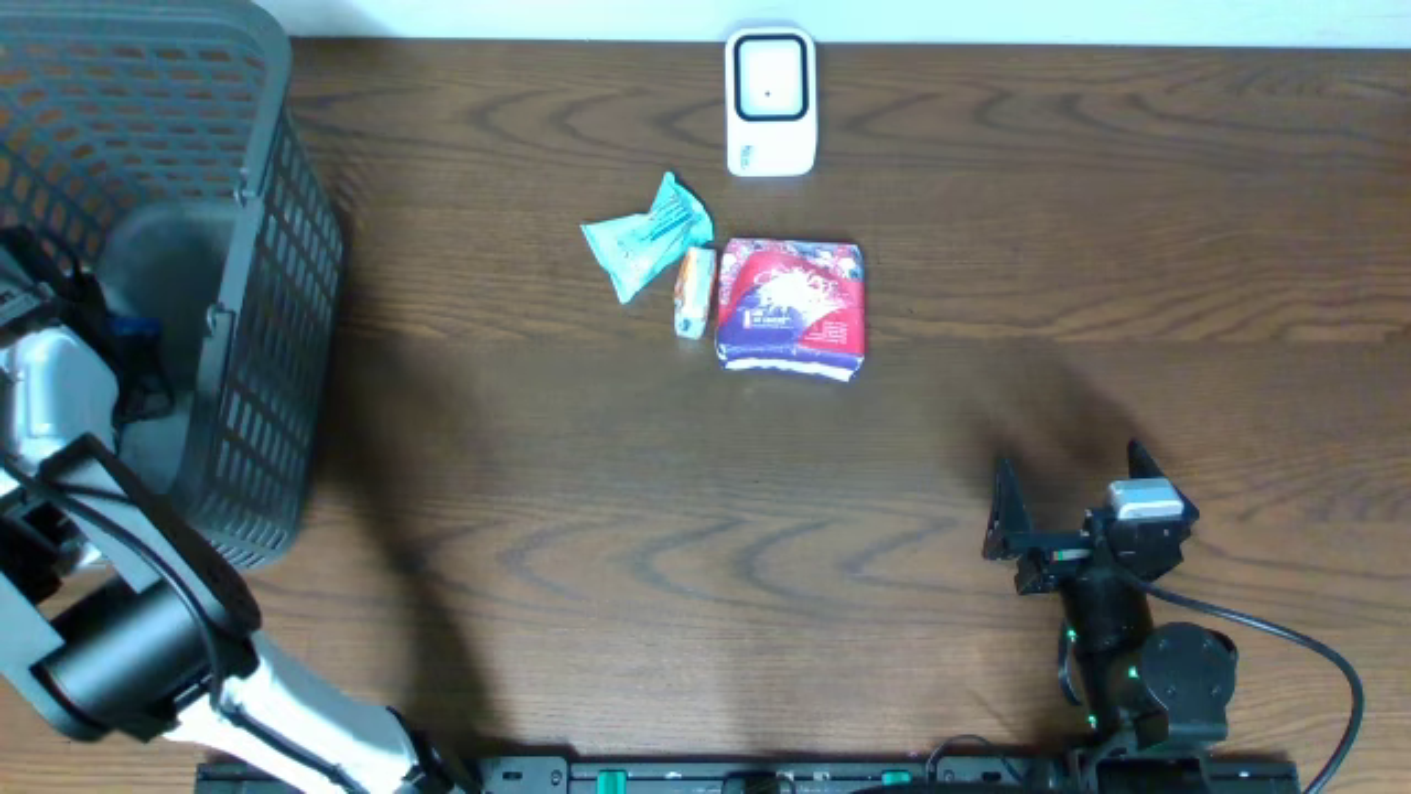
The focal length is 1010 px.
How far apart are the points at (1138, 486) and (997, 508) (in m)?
0.108
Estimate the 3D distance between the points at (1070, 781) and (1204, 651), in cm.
13.7
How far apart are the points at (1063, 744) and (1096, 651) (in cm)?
7.9
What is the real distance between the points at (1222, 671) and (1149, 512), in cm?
18.2
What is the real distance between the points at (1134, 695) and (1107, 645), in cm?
6.2
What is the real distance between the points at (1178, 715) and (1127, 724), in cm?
6.7
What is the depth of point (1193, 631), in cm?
60.4
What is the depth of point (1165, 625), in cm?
60.6
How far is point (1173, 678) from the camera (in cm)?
59.2
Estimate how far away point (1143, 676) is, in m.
0.594
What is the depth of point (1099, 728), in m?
0.670
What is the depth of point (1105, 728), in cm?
66.6
